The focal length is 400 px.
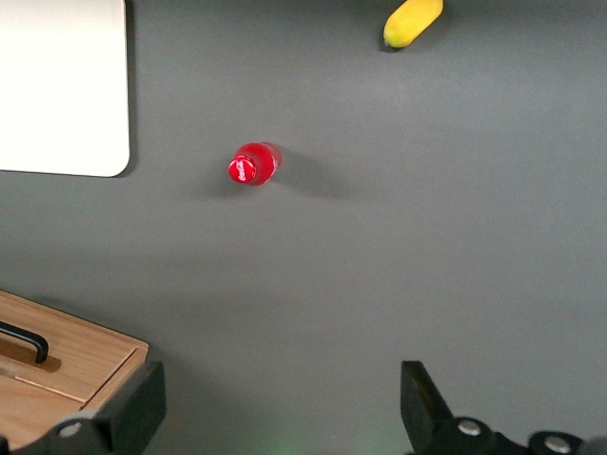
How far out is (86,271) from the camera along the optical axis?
0.629 meters

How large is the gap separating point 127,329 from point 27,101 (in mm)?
373

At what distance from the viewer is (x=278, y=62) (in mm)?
558

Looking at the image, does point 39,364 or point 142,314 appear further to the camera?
point 142,314

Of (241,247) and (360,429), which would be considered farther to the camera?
(360,429)

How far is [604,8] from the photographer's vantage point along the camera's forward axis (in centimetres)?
53.8

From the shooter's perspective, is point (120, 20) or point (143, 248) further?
point (143, 248)

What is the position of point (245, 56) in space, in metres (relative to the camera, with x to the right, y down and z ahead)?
(-0.081, -0.237, 0.557)

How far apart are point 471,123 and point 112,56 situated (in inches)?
20.25

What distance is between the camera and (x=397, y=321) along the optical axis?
2.096ft

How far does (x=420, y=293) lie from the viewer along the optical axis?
628 millimetres

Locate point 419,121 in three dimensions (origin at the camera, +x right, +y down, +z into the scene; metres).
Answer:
(0.165, -0.151, 0.572)

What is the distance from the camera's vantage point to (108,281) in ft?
2.073

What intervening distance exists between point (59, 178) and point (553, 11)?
2.424 feet

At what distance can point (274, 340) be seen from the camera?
649 millimetres

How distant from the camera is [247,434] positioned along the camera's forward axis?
2.260 feet

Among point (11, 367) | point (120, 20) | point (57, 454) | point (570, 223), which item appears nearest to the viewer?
point (57, 454)

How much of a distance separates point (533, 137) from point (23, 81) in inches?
28.98

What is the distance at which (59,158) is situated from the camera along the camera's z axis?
0.590 meters

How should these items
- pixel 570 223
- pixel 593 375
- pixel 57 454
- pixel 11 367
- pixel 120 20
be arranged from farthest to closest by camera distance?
pixel 593 375, pixel 570 223, pixel 120 20, pixel 11 367, pixel 57 454

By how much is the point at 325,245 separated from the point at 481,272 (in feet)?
0.809

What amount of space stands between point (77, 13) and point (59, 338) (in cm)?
46.0

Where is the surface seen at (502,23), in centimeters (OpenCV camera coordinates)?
(27.1, -27.8, 54.3)
